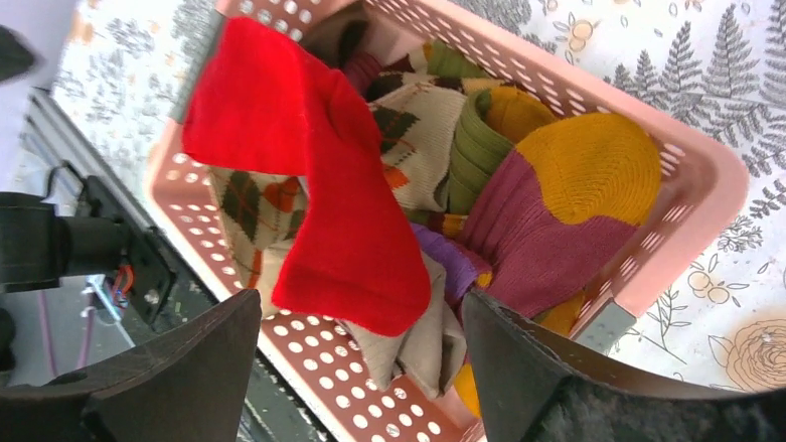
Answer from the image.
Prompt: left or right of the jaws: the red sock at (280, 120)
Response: Left

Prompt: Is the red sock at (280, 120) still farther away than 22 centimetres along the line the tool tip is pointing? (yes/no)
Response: No

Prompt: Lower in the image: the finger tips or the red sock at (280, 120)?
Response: The finger tips

